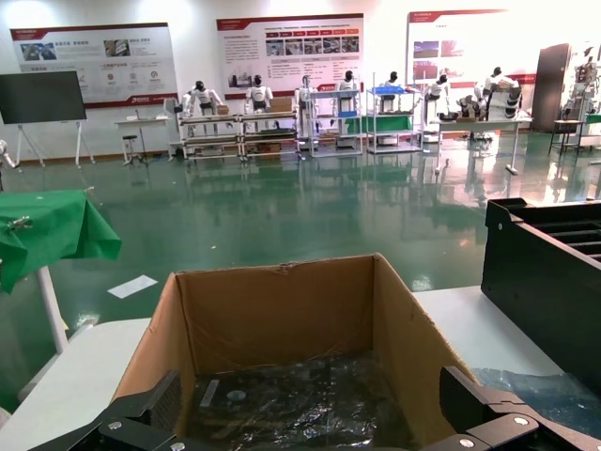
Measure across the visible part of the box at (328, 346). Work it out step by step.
Physical size ≈ 24.6 cm
Edge pixels: (142, 338), (454, 352)
Apparent size = √((454 - 142)² + (352 - 338)²) = 312 px
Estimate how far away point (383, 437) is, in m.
0.346
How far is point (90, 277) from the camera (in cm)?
255.4
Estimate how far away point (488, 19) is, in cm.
638.3
